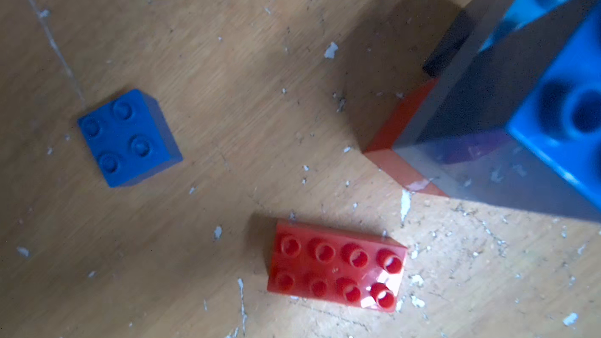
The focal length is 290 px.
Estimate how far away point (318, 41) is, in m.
0.14
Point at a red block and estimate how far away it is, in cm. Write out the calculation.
Location: (331, 265)
Edges: (273, 255), (401, 277)
Apparent span = sqrt((401 - 273)**2 + (277 - 255)**2) = 130 px
Actual span ~ 6.1 cm
Depth = focal length * actual span / apparent span = 290 * 6.1 / 130 = 13.6 cm
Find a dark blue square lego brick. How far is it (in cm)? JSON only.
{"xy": [127, 134], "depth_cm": 12.7}
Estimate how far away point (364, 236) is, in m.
0.14
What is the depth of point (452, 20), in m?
0.14
